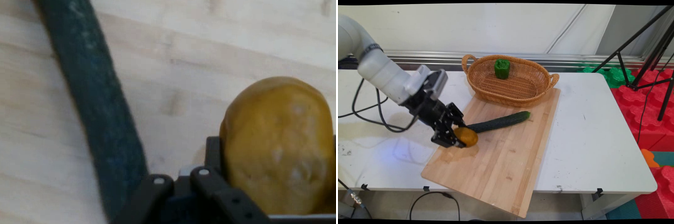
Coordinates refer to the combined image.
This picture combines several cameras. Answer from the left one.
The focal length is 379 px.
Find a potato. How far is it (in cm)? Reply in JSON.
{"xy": [282, 143], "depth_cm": 15.1}
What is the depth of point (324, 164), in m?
0.149
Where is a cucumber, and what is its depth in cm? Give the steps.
Location: (81, 71)
Edges: (65, 78), (112, 62)
Span in the image = √((112 − 65)² + (78 − 62)²) = 50 px
Real span ≈ 3.4 cm
Depth = focal length × real span ÷ span in the image = 379 × 3.4 ÷ 50 = 25.8 cm
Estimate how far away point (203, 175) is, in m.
0.134
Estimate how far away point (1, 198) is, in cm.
26.8
